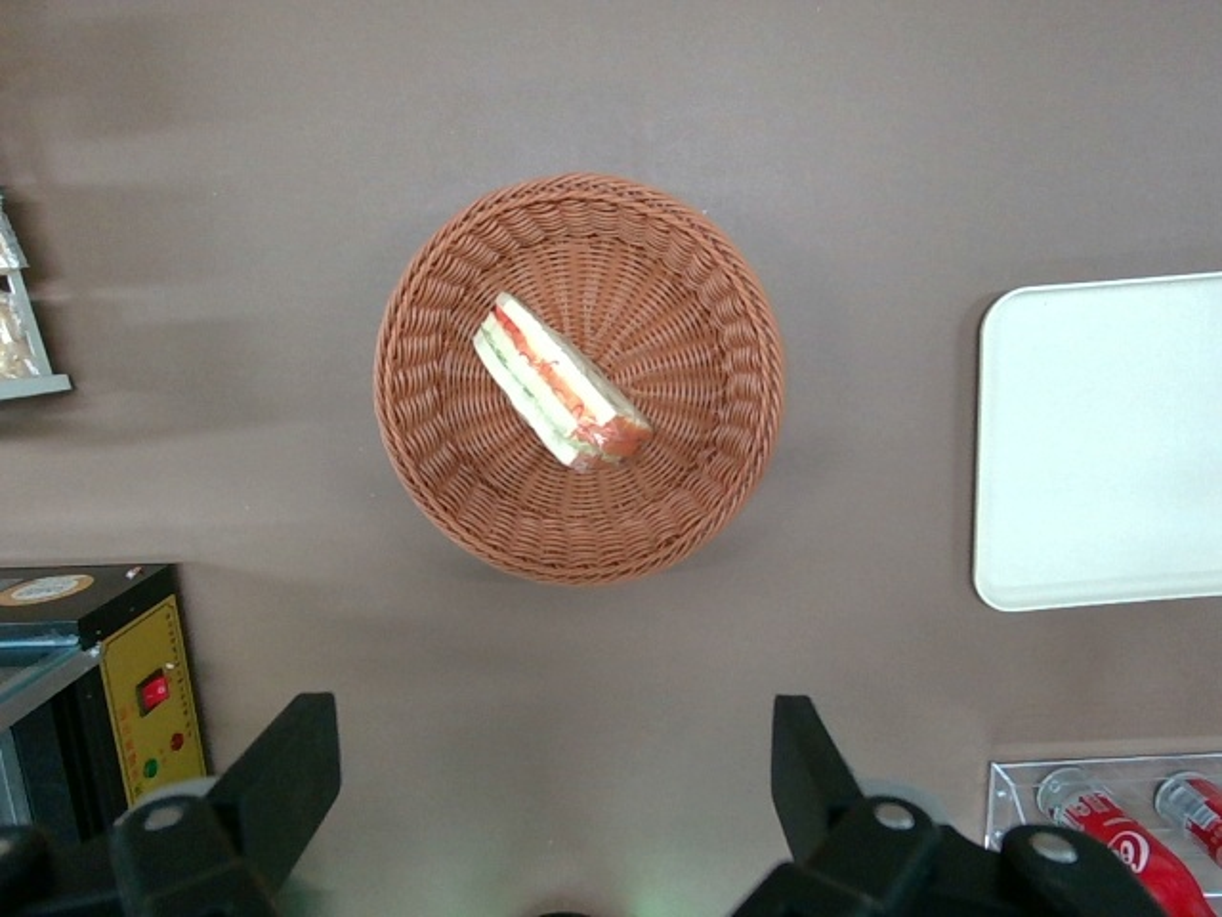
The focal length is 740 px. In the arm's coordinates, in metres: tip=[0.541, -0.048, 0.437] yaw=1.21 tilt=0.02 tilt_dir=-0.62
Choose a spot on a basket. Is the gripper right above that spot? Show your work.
Basket: pixel (430, 469)
Spot straight below the gripper: (597, 458)
Offset right in the picture ≈ -0.128 m
Offset up in the picture ≈ -0.021 m
Picture right, in the arm's axes = (cos(yaw), sin(yaw)) = (cos(1.21), sin(1.21)) = (0.353, 0.936)
Picture up, in the arm's axes = (-sin(yaw), cos(yaw)) = (-0.936, 0.353)
Move = offset right · picture right + offset up · picture up = -0.128 · (0.353, 0.936) + (-0.021) · (-0.936, 0.353) = (-0.026, -0.127) m
Goal = tip + move = (0.541, -0.048) + (-0.026, -0.127) = (0.515, -0.175) m
Length of the move = √((-0.026)² + (-0.127)²) = 0.130 m
Lined up (within 0.02 m)? 0.130 ≥ 0.02, so no
